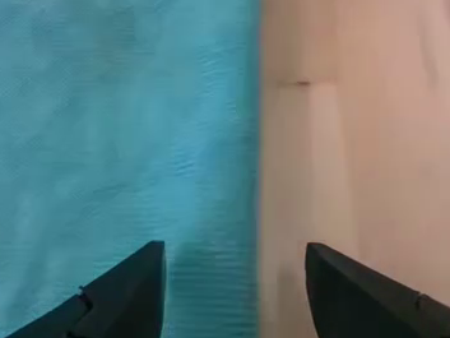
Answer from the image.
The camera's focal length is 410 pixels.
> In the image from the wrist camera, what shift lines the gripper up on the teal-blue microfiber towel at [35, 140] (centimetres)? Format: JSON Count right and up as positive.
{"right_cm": -6.5, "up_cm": 2.3}
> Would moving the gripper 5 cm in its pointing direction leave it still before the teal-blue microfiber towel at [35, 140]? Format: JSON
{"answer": false}
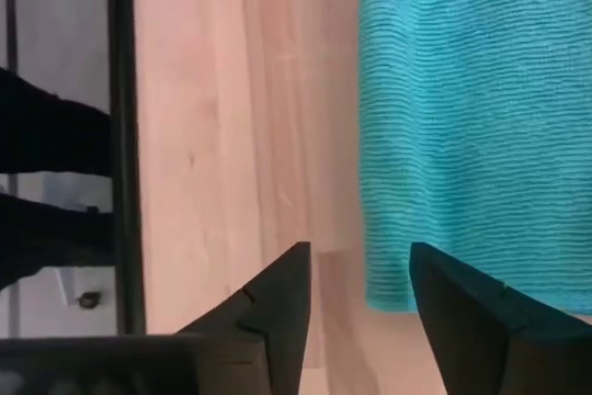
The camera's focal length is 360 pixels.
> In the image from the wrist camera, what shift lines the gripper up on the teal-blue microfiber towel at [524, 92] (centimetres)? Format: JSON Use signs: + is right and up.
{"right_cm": 5.2, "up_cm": 4.6}
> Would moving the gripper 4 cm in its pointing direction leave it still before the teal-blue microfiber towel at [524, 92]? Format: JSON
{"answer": false}
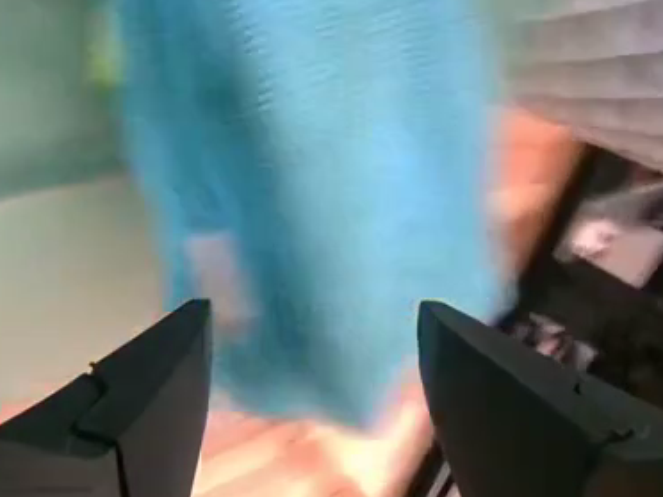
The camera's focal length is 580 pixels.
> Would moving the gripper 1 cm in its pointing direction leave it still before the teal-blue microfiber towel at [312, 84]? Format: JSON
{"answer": true}
